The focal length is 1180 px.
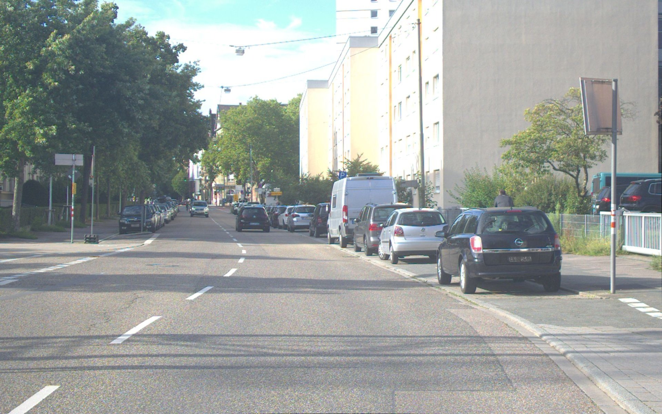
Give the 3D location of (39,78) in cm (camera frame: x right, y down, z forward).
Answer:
(-1137, -484, 4637)

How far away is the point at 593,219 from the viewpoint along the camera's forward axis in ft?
108

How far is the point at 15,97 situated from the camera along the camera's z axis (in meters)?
46.5

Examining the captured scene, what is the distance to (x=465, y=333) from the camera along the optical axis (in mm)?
14040

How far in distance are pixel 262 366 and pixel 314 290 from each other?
33.7 feet

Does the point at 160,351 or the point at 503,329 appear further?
the point at 503,329

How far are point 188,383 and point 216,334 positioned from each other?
384 cm

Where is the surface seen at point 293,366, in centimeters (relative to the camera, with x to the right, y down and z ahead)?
(-32, 148, 1077)

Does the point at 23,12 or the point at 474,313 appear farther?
the point at 23,12

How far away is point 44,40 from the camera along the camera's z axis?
46.7m

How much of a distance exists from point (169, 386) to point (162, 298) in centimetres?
910

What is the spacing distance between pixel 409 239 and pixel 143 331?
17779 mm

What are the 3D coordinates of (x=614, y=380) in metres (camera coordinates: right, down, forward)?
(2.35, 1.45, 9.73)

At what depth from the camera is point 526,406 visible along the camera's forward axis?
28.6ft

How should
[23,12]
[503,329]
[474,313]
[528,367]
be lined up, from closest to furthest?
[528,367] → [503,329] → [474,313] → [23,12]

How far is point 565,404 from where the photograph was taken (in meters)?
8.64

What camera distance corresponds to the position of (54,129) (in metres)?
45.3

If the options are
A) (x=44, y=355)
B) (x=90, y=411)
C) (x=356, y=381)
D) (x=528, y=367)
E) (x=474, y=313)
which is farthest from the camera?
(x=474, y=313)

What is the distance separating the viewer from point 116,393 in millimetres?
9211

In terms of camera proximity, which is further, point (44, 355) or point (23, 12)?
point (23, 12)

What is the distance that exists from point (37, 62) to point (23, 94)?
1.65 m

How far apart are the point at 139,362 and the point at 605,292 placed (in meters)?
11.0

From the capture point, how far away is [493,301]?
744 inches
